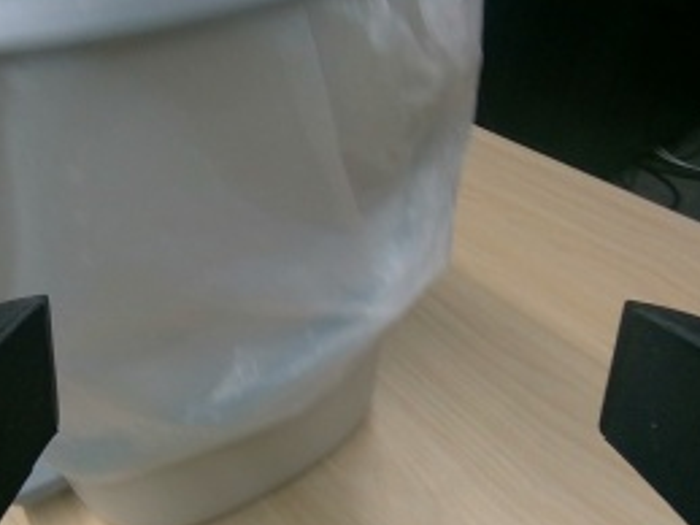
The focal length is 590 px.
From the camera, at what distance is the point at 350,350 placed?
20.9cm

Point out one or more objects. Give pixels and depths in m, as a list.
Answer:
- bin (144, 244): 0.155 m

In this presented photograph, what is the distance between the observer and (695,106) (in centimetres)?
194.5

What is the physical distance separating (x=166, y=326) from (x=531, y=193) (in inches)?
16.05

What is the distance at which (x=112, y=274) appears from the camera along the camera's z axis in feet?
0.51

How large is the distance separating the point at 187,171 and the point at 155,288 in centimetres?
3.6

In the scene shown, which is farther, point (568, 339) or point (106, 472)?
point (568, 339)

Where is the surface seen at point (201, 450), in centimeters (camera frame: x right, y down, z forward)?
(-5.8, 7.4, 22.3)

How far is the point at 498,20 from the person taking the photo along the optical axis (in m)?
1.59

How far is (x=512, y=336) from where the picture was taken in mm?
387

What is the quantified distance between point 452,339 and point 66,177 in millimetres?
288

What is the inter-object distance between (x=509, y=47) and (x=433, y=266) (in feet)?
5.06

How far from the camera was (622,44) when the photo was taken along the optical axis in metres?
1.46

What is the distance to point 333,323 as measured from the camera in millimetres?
204

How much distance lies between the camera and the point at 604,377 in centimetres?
36.7

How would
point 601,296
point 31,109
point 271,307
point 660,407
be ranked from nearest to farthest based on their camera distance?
1. point 660,407
2. point 31,109
3. point 271,307
4. point 601,296

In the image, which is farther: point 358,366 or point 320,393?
point 358,366

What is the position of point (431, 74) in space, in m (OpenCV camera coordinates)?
(0.024, -0.056, 0.182)
